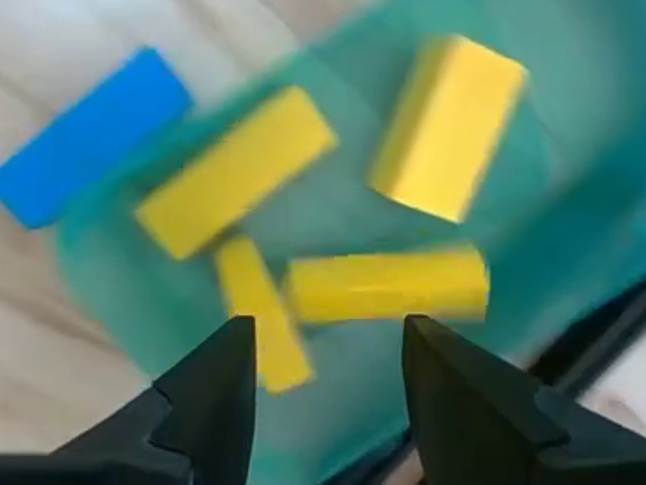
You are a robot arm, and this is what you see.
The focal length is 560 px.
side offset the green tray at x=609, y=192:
124 millimeters right.
